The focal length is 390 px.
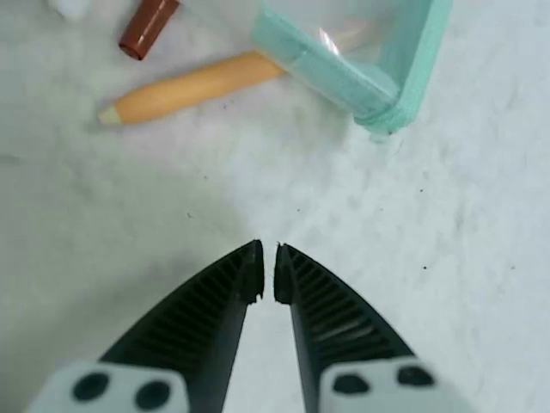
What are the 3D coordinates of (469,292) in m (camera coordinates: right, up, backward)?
(0.091, -0.042, -0.191)

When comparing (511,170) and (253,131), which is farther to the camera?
(511,170)

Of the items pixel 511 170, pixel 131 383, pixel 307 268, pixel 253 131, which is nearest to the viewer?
pixel 131 383

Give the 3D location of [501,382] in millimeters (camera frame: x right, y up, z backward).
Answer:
(109, -88, -194)

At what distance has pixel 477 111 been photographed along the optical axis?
0.200 m

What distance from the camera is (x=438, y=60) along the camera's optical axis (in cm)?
19.4

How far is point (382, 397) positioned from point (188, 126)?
115mm

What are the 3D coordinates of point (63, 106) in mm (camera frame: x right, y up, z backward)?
(-76, 35, -134)

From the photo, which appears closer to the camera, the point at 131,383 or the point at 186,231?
the point at 131,383

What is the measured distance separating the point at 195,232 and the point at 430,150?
4.66 inches

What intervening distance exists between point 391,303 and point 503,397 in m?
0.083

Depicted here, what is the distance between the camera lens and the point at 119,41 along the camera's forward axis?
0.439ft

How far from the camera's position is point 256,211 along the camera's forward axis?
0.156 metres

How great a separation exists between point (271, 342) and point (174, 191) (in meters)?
0.071

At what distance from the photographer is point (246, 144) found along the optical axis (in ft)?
0.512

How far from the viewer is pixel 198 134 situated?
14.9cm

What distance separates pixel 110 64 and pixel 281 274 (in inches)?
3.79

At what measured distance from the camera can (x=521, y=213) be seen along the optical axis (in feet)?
0.676

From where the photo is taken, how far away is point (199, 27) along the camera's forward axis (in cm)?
15.3

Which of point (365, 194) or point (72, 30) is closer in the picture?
point (72, 30)

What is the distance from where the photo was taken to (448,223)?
7.46 inches

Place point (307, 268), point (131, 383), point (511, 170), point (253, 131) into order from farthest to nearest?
1. point (511, 170)
2. point (253, 131)
3. point (307, 268)
4. point (131, 383)

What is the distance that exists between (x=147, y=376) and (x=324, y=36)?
15.2 cm
